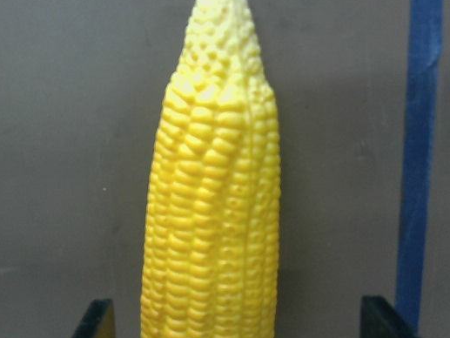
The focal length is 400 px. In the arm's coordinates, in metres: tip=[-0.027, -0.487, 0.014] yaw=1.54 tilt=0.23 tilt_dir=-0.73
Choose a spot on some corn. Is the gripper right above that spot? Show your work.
Corn: at (211, 270)
Going straight down, the gripper lands at: (233, 307)
Error right in the image: about -0.005 m
Error up in the image: about 0.034 m
Image right, in the arm's axes = (cos(yaw), sin(yaw)) = (cos(1.54), sin(1.54)) = (0.031, 1.000)
Image up, in the arm's axes = (-sin(yaw), cos(yaw)) = (-1.000, 0.031)
Move = error right * image right + error up * image up = -0.005 * (0.031, 1.000) + 0.034 * (-1.000, 0.031) = (-0.034, -0.004) m
Target = tip + move = (-0.027, -0.487) + (-0.034, -0.004) = (-0.061, -0.491) m
Distance to move = sqrt((-0.034)^2 + (-0.004)^2) = 0.034 m
Lined up (within 0.02 m)? 0.034 >= 0.02, so no
